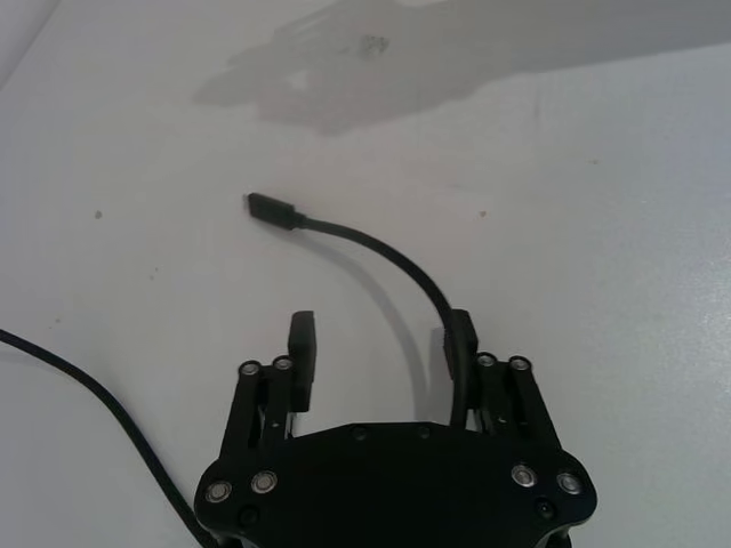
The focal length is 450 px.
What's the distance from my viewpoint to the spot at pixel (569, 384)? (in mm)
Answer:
161 mm
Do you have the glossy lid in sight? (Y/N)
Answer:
N
